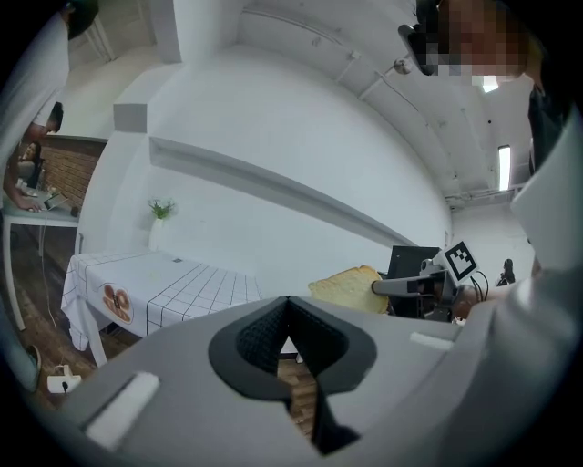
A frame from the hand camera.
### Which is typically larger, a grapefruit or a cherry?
A grapefruit is typically larger than a cherry.

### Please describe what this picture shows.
A fisheye view from a gripper shows a white room in which another gripper device holds a slice of bread, with a cloth-covered table and people nearby.

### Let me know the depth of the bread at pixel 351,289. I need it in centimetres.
23.1 cm, roughly.

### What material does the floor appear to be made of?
Wood or wood-look planks

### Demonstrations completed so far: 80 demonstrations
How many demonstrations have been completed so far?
So far, 80 demonstrations have been completed.

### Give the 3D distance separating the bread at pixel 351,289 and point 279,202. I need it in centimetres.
Around 88.3 cm.

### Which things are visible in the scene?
Bread slice, grippers, table, tablecloth, plant, people, ceiling lights

